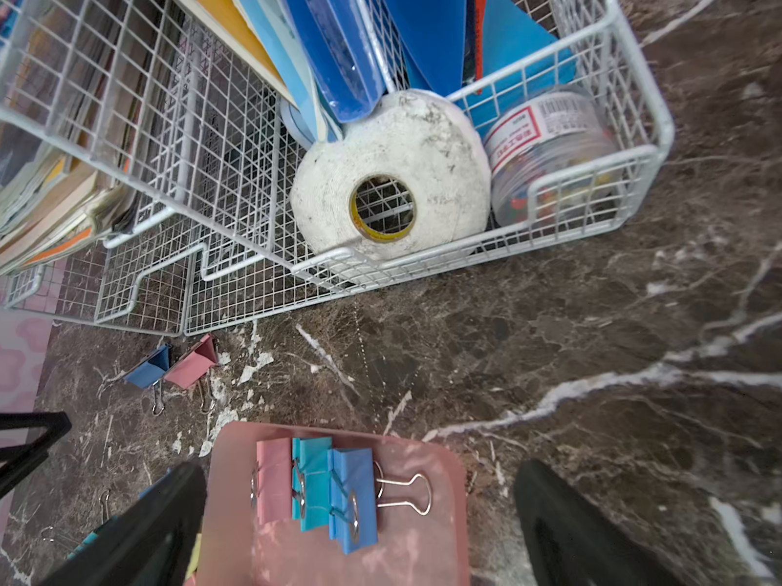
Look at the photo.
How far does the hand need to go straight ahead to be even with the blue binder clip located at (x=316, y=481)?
8.0 centimetres
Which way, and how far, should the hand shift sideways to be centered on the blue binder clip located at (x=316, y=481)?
2.7 centimetres to the left
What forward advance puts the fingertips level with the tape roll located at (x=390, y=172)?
13.1 centimetres
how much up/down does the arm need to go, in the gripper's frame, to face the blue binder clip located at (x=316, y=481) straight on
11.3 centimetres down
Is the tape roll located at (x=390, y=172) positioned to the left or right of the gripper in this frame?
Right
